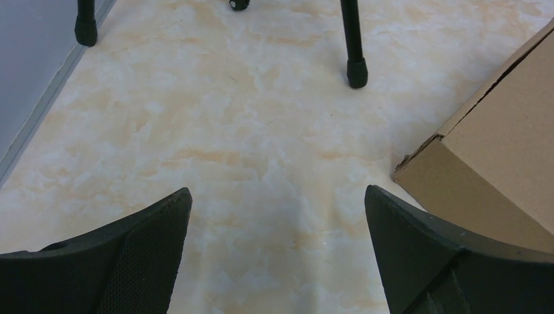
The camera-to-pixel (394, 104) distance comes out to 26.4 centimeters.
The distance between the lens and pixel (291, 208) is 21.7 centimeters.
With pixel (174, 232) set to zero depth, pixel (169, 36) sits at 17.3 centimeters.
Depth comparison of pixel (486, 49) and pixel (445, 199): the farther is pixel (486, 49).
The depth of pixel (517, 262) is 5.4 centimeters.
